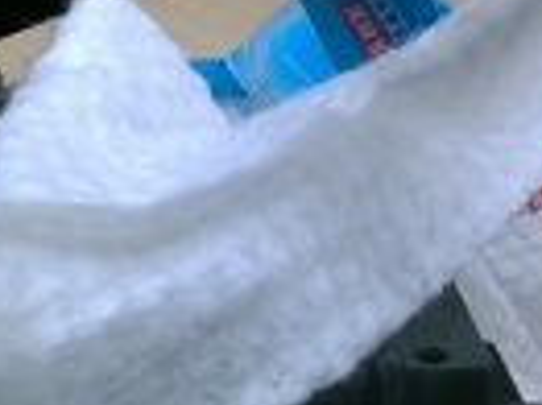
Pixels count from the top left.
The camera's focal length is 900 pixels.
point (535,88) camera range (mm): 80
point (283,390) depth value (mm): 70
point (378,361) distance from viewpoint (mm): 74
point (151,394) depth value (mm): 65
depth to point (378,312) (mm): 73
